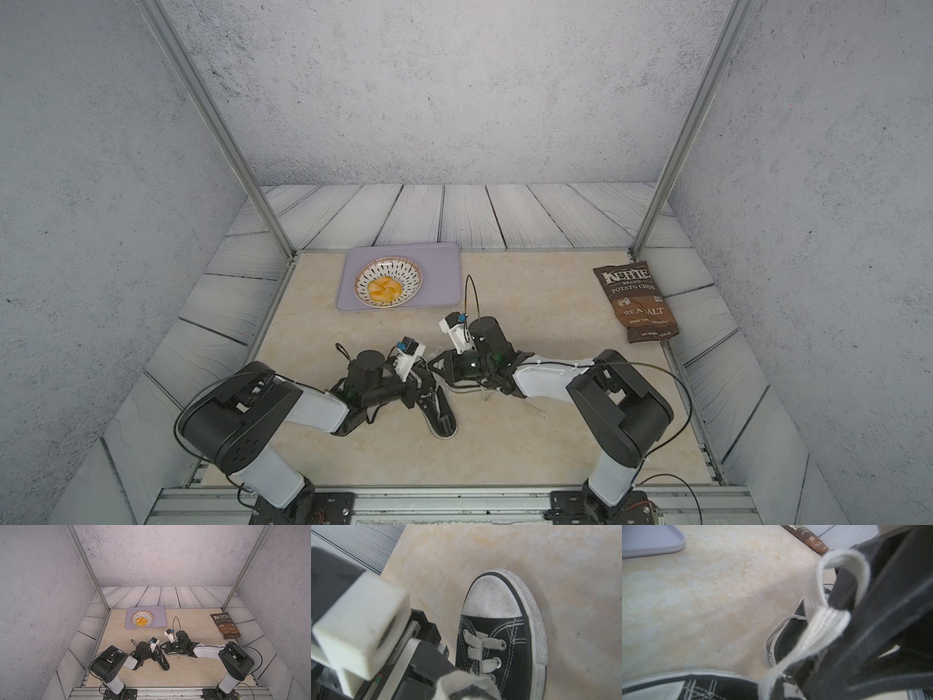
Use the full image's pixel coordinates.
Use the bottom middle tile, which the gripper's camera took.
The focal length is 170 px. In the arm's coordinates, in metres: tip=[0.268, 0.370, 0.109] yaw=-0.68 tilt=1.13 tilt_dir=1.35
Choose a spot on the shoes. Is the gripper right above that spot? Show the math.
Shoes: at (516, 647)
Going straight down, the gripper lands at: (509, 694)
Offset right in the image ≈ 0.011 m
Offset up in the image ≈ 0.033 m
Image right, in the arm's axes = (cos(yaw), sin(yaw)) = (cos(-0.68), sin(-0.68)) = (0.778, -0.629)
Image up, in the arm's axes = (-sin(yaw), cos(yaw)) = (0.629, 0.778)
Move = offset right * image right + offset up * image up = 0.011 * (0.778, -0.629) + 0.033 * (0.629, 0.778) = (0.029, 0.019) m
Target = tip + move = (0.268, 0.370) + (0.029, 0.019) = (0.297, 0.389) m
Length of the move = sqrt(0.029^2 + 0.019^2) = 0.035 m
Lined up (within 0.02 m)? 0.035 >= 0.02, so no
